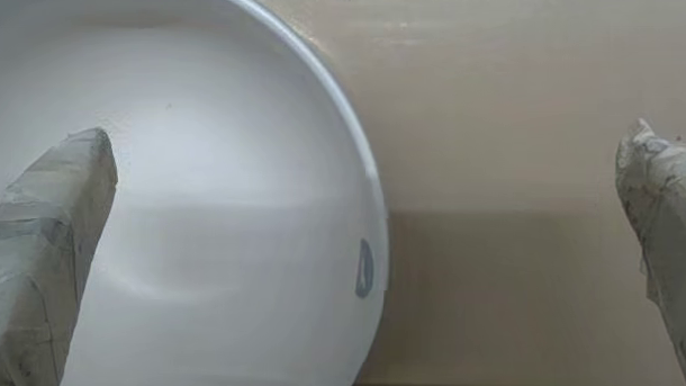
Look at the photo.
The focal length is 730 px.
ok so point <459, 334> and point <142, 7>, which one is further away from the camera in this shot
point <459, 334>
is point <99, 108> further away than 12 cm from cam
yes
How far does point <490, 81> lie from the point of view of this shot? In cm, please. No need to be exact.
19 cm
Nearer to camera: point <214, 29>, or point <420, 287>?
point <214, 29>
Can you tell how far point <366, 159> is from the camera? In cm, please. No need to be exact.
14 cm
